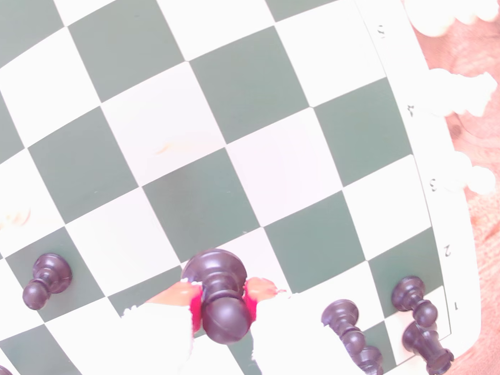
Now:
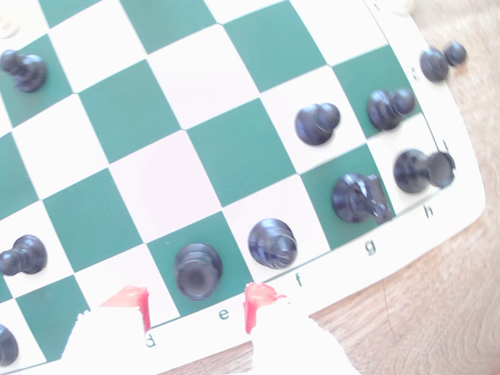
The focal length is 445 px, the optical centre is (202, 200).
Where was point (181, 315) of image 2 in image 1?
out of view
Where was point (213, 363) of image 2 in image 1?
out of view
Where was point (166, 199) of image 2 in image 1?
out of view
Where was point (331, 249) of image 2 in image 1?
out of view
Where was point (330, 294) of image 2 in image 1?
out of view
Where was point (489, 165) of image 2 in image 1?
[490, 307]
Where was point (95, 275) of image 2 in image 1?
out of view
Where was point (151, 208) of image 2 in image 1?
out of view
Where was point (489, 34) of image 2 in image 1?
out of view
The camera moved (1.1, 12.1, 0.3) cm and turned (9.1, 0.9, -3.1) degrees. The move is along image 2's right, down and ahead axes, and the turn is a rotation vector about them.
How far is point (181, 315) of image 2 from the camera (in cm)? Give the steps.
Same point in image 1: out of view, so can't triangulate
Depth ≈ 19.0 cm
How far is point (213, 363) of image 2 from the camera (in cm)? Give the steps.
Same point in image 1: out of view, so can't triangulate
Depth ≈ 19.3 cm
